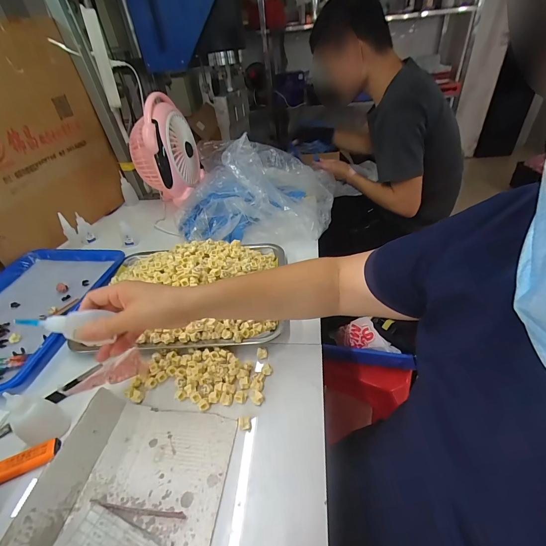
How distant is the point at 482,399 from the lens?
8.75 inches

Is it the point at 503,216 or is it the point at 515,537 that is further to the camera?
the point at 503,216

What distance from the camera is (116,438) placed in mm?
373

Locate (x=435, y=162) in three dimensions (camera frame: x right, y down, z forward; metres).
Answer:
(0.448, -0.305, 0.838)

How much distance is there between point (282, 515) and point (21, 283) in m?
0.678

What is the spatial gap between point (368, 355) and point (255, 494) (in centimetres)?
48.8

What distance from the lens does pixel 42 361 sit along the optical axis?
461 mm

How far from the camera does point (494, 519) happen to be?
195 millimetres

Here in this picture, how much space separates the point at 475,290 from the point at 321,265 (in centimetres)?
19.2

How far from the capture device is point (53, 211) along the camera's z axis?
74.0 cm

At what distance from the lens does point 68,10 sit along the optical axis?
2.249ft

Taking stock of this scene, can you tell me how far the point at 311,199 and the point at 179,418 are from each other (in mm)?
625

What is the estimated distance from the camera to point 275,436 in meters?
0.361

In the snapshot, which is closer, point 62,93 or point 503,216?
point 503,216

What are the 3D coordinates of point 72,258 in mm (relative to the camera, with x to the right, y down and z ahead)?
(-459, -34, 696)

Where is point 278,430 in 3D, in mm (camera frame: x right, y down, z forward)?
(7, 191, 367)

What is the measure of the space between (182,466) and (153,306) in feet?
0.612

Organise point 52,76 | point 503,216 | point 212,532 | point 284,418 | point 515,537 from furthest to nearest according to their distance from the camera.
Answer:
point 52,76, point 284,418, point 212,532, point 503,216, point 515,537

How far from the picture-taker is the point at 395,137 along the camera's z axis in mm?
892

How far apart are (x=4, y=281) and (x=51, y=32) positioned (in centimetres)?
58.7

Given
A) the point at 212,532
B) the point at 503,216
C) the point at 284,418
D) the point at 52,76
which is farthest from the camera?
the point at 52,76

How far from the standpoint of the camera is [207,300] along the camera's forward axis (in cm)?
34.0

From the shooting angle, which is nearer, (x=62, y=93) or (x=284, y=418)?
(x=284, y=418)
